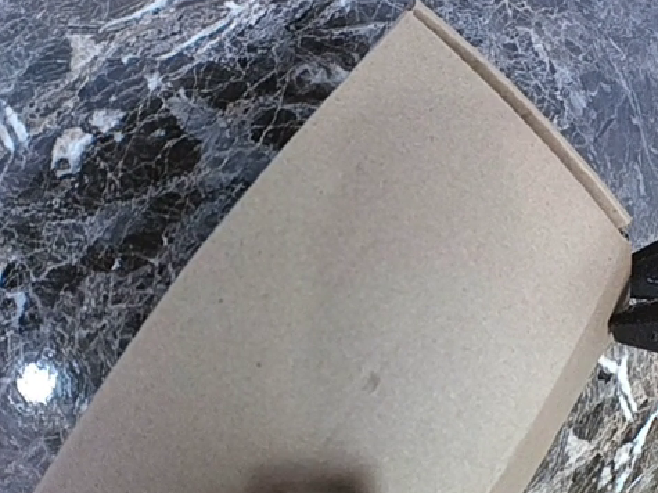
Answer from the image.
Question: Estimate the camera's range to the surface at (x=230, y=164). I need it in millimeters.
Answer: roughly 148 mm

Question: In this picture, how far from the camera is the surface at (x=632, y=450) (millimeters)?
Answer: roughly 178 mm

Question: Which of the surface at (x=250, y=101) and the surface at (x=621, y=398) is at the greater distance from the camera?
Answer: the surface at (x=621, y=398)

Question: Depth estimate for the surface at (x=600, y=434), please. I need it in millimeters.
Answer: roughly 174 mm

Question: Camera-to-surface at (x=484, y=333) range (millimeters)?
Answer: roughly 105 mm

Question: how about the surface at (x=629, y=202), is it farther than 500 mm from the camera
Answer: nope

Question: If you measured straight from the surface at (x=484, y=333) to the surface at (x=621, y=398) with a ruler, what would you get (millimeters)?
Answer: roughly 129 mm

